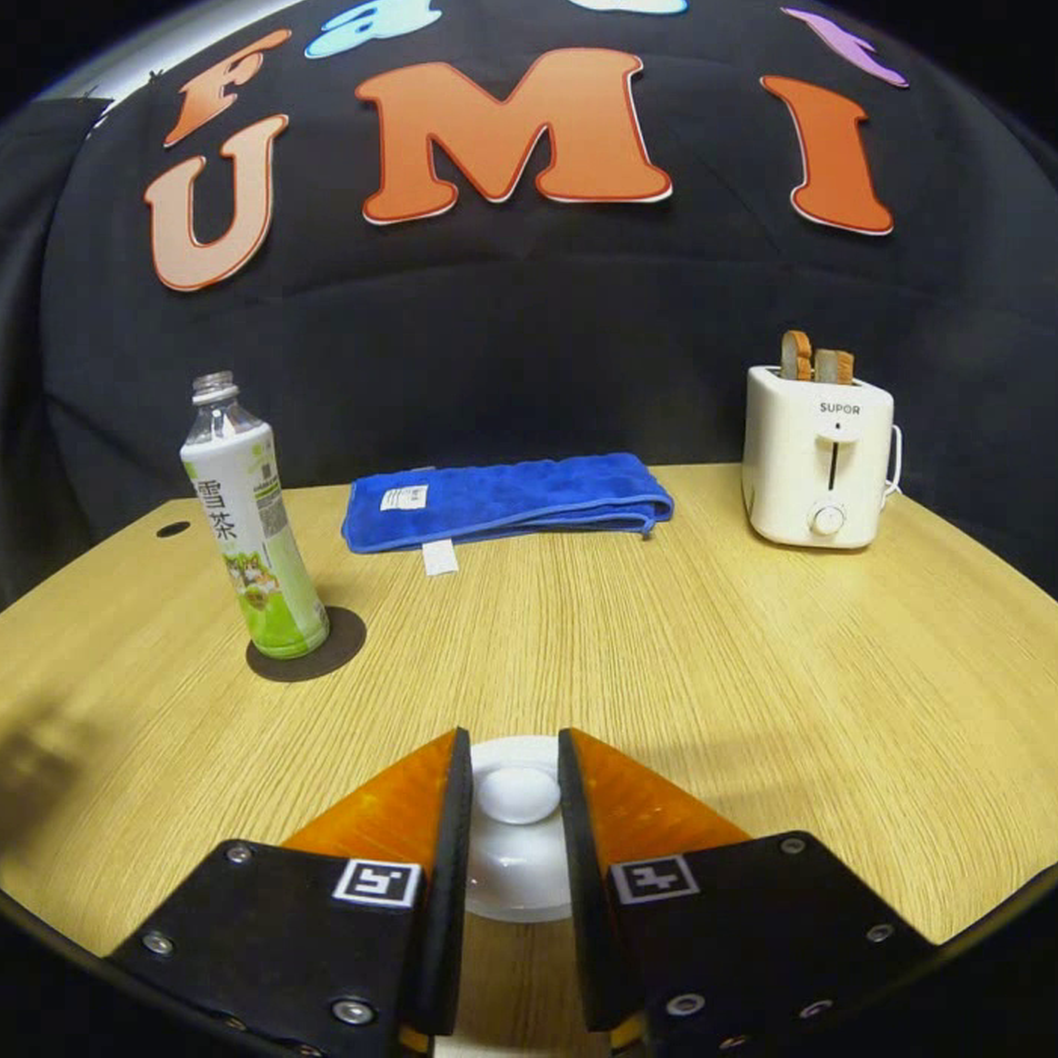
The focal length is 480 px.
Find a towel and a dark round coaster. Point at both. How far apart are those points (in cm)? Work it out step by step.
Towel: at (577, 494), depth ~ 52.2 cm
Dark round coaster: at (341, 645), depth ~ 32.0 cm
Difference across the image ~ 24.0 cm
Depth difference = 52.2 - 32.0 = 20.2 cm
Total distance = sqrt(difference across the image**2 + depth difference**2) = sqrt(24.0**2 + 20.2**2) = 31.4 cm
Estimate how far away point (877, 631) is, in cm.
26.5
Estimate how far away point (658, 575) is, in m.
0.39
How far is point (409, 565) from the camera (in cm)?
44.8
